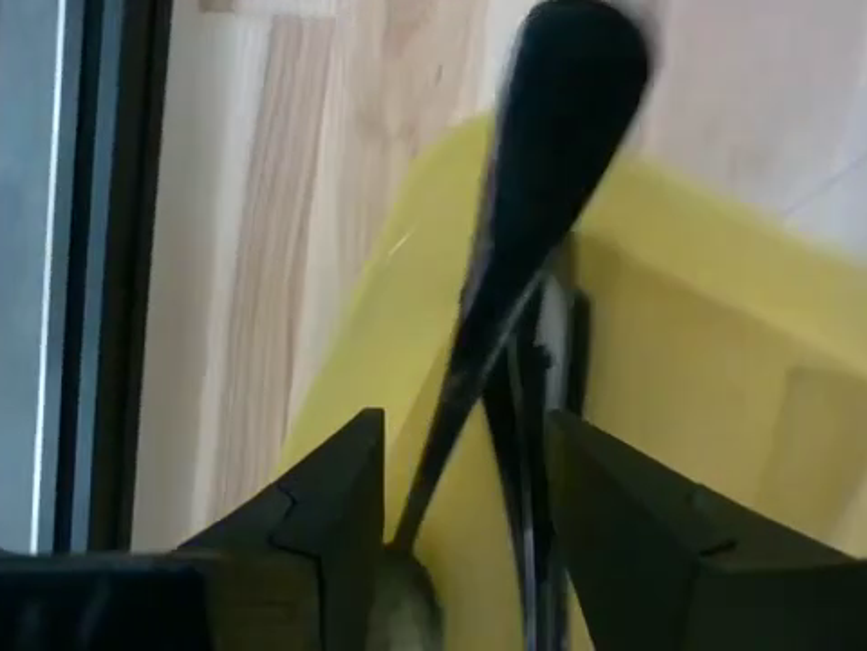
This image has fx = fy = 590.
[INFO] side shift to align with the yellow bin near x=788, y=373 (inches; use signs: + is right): +3.3
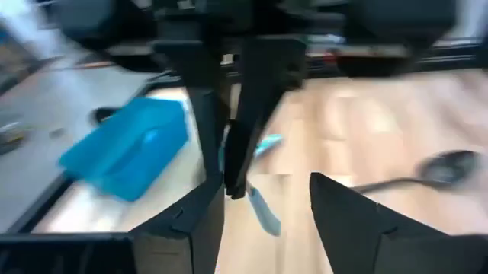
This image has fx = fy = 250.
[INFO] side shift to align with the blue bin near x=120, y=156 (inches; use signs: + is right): -9.5
